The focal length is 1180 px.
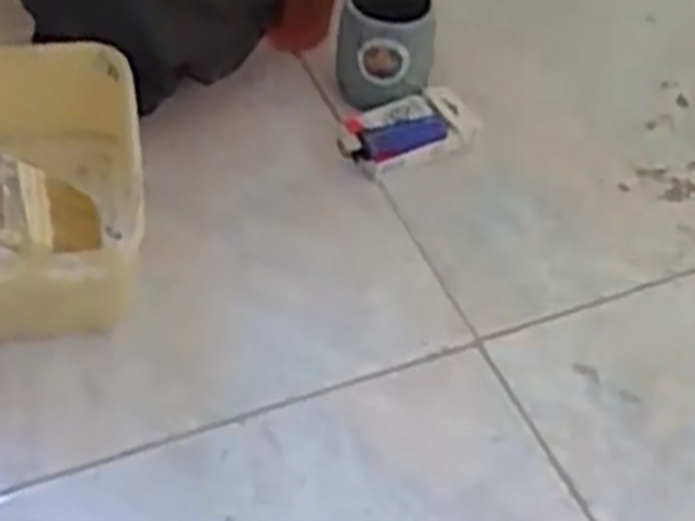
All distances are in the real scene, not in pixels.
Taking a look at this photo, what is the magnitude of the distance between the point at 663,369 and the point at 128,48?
0.422 metres

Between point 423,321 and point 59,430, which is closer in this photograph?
point 59,430

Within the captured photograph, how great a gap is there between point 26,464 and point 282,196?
261 mm

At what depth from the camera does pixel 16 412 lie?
28.41 inches

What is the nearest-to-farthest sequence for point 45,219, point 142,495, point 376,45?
point 142,495 < point 45,219 < point 376,45

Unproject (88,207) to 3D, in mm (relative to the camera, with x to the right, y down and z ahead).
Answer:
(-178, -37, 817)

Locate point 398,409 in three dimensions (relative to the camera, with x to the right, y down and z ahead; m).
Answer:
(0.032, 0.093, 0.741)

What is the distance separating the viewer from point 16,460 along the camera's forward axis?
0.698m

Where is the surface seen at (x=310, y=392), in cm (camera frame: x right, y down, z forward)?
(-2.4, 8.4, 75.8)

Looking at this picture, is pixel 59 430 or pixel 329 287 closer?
pixel 59 430

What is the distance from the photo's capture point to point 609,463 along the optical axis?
2.284ft

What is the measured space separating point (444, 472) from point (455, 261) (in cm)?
14.9

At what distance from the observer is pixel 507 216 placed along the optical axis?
87.7 centimetres

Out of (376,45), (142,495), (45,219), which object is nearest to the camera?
(142,495)

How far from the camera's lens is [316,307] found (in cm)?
78.0

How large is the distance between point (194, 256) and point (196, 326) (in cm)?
4.9

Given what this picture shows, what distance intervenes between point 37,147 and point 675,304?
0.458 meters

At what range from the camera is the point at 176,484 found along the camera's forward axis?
691mm

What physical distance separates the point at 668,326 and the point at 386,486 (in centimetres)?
22.8

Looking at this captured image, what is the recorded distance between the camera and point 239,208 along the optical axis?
83.7 cm

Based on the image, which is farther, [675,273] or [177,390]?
[675,273]

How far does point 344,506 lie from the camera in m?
0.693

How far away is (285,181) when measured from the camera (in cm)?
86.6
